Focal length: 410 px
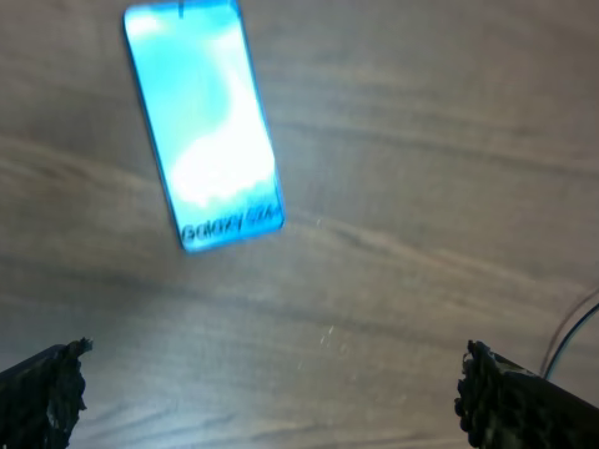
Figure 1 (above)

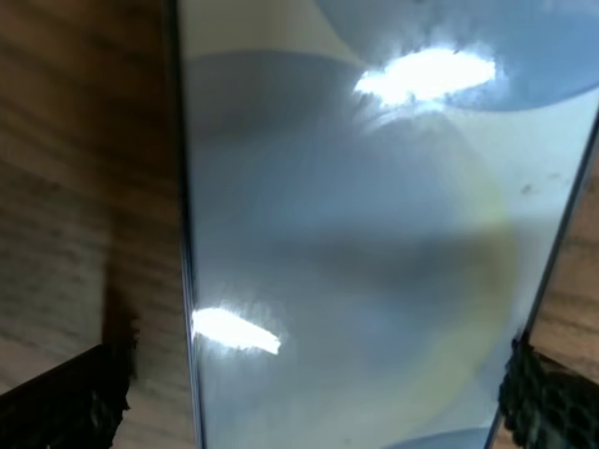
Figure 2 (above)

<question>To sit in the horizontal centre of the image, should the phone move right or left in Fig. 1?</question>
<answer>right</answer>
